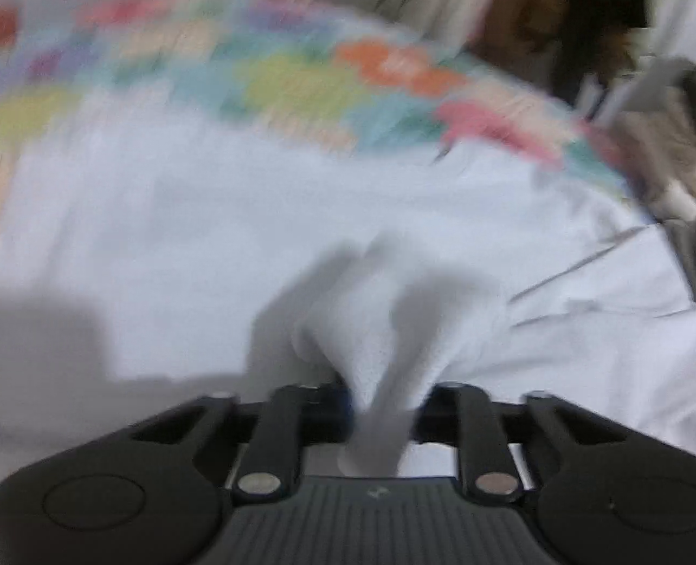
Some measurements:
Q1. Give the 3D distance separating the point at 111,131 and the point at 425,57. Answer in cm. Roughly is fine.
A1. Roughly 46 cm.

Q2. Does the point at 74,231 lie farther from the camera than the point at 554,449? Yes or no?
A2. Yes

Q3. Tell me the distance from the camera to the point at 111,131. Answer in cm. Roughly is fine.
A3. Close to 25 cm.

